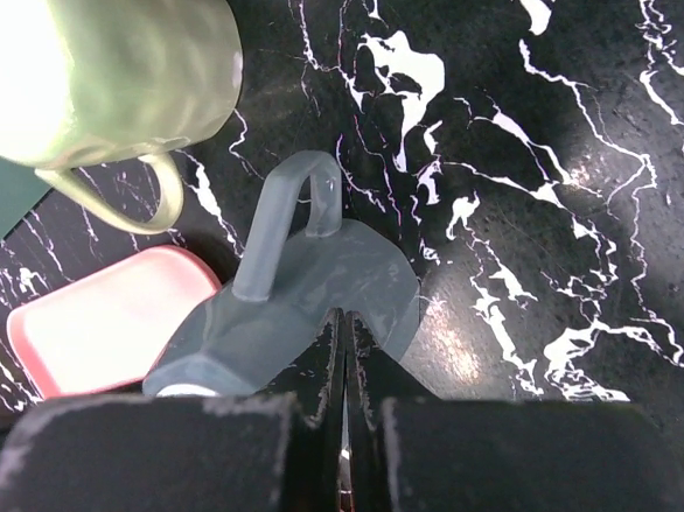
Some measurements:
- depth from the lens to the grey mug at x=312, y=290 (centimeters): 16.5
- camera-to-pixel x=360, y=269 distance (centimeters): 19.1
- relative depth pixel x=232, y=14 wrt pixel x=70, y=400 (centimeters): 17.2
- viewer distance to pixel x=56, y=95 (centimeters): 14.7
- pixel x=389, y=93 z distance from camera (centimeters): 19.4
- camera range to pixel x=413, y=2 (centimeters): 17.8
